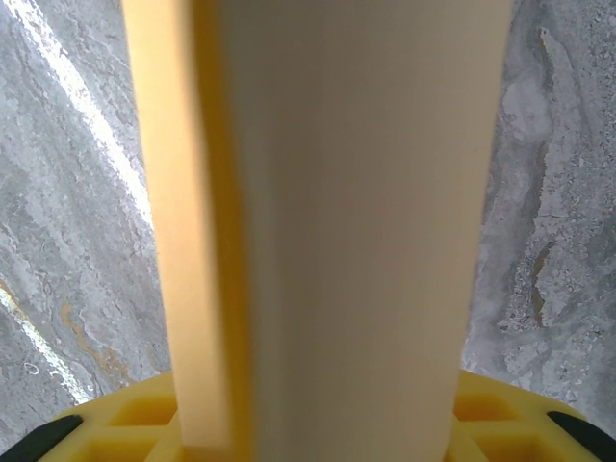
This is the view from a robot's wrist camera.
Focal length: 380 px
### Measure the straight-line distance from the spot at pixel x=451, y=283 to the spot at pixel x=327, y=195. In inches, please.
Best guess: 0.8 in.

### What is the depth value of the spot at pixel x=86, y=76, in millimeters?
134 mm from the camera.

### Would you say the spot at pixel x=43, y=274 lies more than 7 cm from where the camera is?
yes

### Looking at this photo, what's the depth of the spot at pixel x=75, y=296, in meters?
The camera is 0.160 m from the spot at pixel x=75, y=296.

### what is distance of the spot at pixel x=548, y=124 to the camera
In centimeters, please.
Approximately 14.0 cm.

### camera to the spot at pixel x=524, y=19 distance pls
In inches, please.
Maybe 5.1 in.

